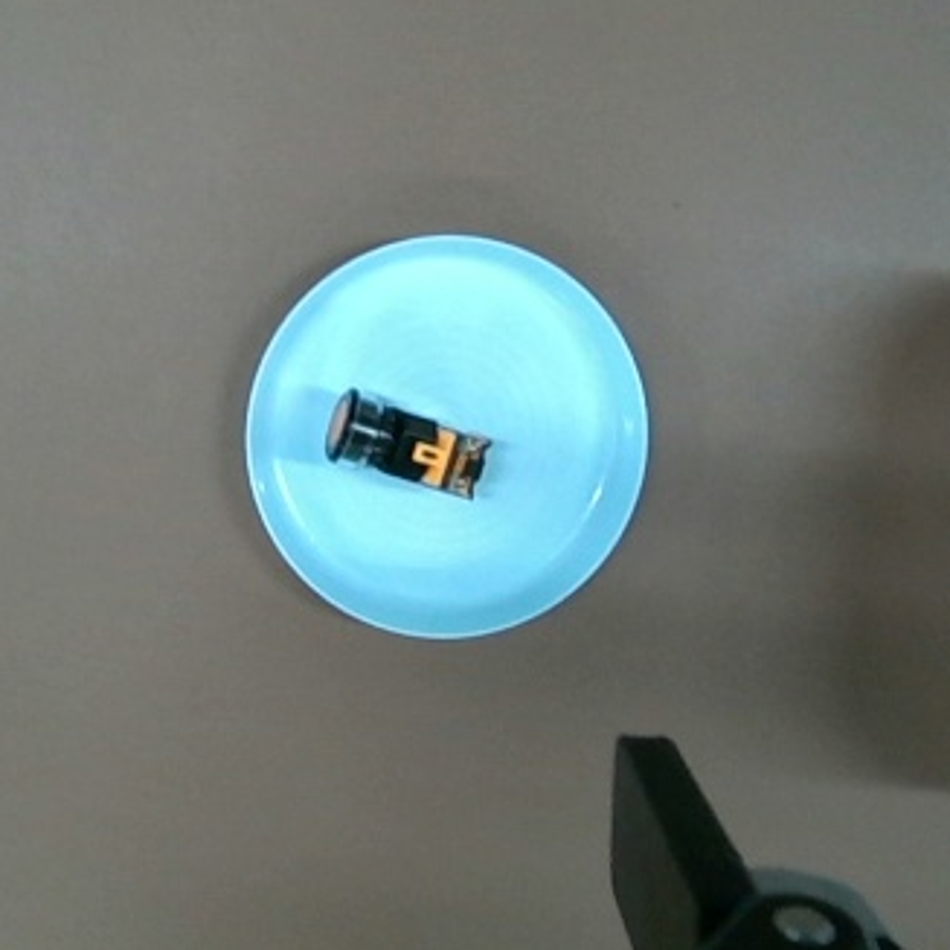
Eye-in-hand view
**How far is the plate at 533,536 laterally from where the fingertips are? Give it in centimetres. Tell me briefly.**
Roughly 9.6 cm to the right.

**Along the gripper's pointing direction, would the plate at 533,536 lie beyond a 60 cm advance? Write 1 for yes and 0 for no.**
0

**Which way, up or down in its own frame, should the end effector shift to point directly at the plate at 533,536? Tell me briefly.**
Move the gripper down.

